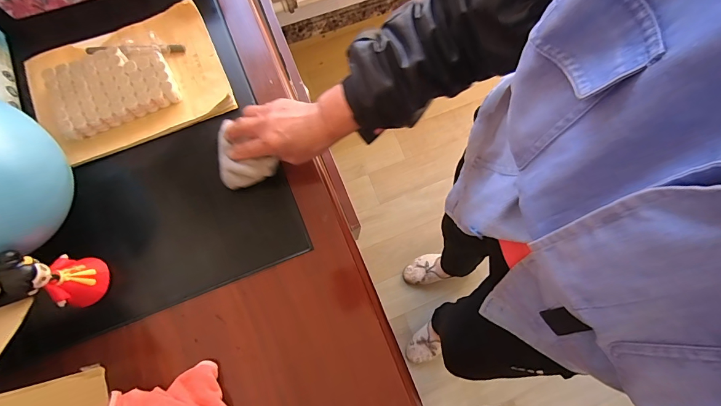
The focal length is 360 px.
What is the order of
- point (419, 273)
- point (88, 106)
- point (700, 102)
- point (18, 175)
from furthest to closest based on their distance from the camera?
point (419, 273), point (88, 106), point (18, 175), point (700, 102)

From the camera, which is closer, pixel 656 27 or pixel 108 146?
pixel 656 27

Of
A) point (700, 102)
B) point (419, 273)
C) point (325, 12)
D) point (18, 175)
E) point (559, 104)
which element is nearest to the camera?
point (700, 102)

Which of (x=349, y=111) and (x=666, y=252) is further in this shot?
(x=349, y=111)

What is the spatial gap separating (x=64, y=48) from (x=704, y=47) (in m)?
0.712

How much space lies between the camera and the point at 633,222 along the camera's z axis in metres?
0.183

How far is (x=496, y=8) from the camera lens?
0.949ft

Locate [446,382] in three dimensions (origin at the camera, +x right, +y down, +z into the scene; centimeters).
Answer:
(27.7, 57.4, 113.8)

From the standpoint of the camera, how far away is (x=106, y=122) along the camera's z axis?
1.601 ft

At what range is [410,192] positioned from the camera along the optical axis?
4.229 feet

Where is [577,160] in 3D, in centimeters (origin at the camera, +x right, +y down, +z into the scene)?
(13.4, -2.6, 22.0)

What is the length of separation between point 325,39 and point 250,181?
1190 millimetres

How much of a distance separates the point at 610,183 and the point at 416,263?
1.004 metres

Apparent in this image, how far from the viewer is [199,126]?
510mm

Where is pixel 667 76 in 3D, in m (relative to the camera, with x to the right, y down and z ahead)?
(0.141, -0.058, 0.164)

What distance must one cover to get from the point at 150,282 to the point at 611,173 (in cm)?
50.2

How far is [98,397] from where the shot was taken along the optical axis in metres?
0.375

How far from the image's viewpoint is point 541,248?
0.256 m

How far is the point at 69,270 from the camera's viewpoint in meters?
0.408

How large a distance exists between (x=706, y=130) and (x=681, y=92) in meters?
0.022

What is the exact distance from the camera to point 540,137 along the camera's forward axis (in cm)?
25.4

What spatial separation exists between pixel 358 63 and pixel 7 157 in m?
0.371

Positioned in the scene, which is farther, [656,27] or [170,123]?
[170,123]
